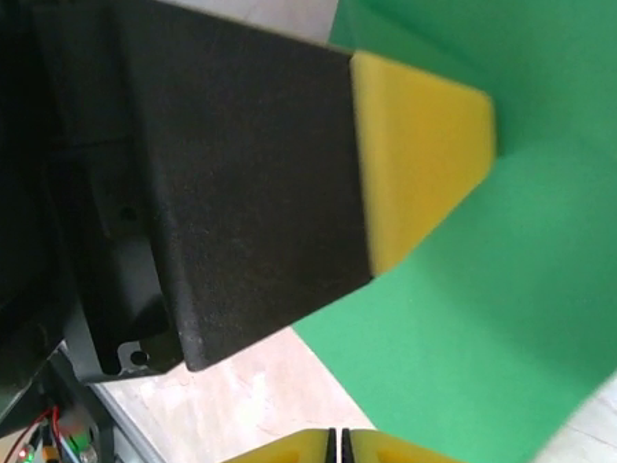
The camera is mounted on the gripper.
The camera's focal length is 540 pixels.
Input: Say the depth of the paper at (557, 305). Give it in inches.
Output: 4.2
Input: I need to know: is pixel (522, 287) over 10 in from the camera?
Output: No
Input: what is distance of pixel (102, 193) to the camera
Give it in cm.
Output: 8.5
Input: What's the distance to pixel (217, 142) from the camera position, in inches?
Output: 3.1
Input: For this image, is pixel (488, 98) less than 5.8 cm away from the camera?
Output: No
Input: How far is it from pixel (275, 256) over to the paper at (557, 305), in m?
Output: 0.061
